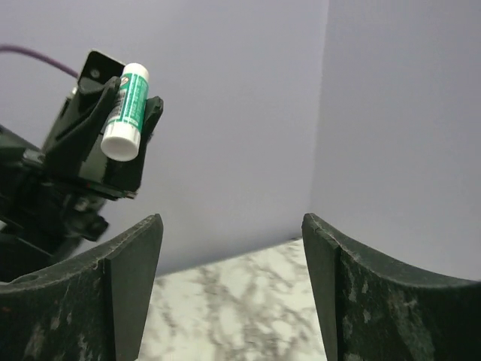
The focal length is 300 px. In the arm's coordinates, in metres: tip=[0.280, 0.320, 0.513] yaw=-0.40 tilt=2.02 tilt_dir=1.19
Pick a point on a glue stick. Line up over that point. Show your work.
Glue stick: at (121, 141)
Spot straight below the gripper: below the image
Error right in the image ≈ -0.061 m
Error up in the image ≈ 0.027 m
Image right, in the arm's axes = (cos(yaw), sin(yaw)) = (cos(-0.40), sin(-0.40)) = (0.921, -0.389)
Image up, in the arm's axes = (-sin(yaw), cos(yaw)) = (0.389, 0.921)
Move = error right · image right + error up · image up = -0.061 · (0.921, -0.389) + 0.027 · (0.389, 0.921) = (-0.046, 0.049) m
Target = tip + move = (0.280, 0.320) + (-0.046, 0.049) = (0.234, 0.369) m
Distance to move = √((-0.046)² + 0.049²) = 0.067 m
Already lined up (within 0.02 m)? 0.067 ≥ 0.02, so no
